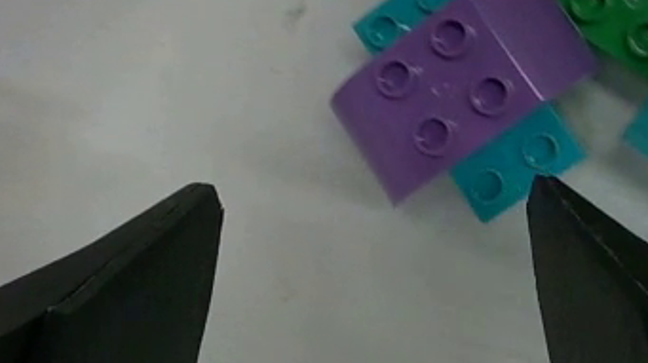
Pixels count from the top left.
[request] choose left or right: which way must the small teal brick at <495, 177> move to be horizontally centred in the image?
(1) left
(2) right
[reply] (1) left
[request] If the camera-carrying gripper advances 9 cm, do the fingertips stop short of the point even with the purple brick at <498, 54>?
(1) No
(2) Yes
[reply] (1) No
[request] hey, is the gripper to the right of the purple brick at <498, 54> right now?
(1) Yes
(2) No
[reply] (2) No
